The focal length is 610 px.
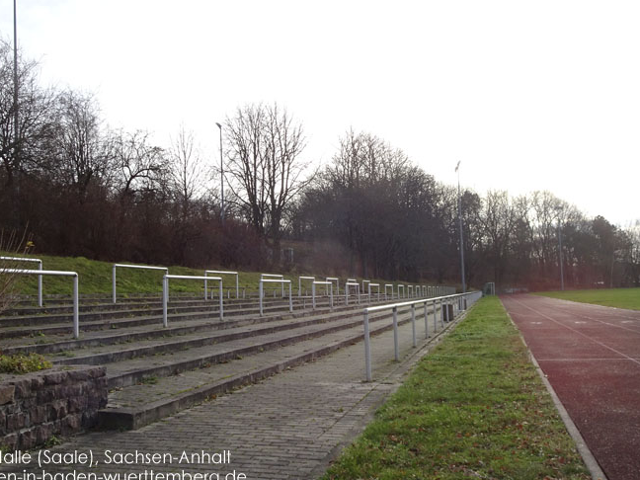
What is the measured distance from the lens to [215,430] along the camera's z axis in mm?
5875

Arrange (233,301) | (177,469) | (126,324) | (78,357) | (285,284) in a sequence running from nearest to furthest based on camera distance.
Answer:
(177,469) → (78,357) → (126,324) → (233,301) → (285,284)

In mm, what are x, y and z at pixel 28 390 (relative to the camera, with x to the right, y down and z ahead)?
(-2448, 1264, 5079)

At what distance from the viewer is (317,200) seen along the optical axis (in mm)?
49506

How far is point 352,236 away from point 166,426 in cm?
4697

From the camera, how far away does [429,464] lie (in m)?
4.67

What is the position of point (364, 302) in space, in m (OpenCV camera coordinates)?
(2.06, 2.89, 28.23)

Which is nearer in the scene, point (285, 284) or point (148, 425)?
point (148, 425)

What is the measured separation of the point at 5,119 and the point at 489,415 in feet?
68.0

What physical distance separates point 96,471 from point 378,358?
26.9 feet

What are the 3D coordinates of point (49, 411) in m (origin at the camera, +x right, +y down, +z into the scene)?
(-2.36, 1.50, 5.30)

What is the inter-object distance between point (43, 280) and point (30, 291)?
5.90ft

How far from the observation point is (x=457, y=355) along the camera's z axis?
12.0 metres

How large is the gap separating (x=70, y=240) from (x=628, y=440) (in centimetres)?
2147

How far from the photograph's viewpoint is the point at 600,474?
4.45 m

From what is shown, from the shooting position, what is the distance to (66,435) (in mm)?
5435

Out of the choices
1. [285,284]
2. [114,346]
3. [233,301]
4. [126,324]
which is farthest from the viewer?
[285,284]

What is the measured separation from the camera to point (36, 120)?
882 inches

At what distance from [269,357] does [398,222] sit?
4727 centimetres

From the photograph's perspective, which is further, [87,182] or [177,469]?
[87,182]

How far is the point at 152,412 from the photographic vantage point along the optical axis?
6047 mm

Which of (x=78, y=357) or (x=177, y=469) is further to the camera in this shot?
(x=78, y=357)

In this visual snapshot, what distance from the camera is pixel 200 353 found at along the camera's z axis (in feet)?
31.5
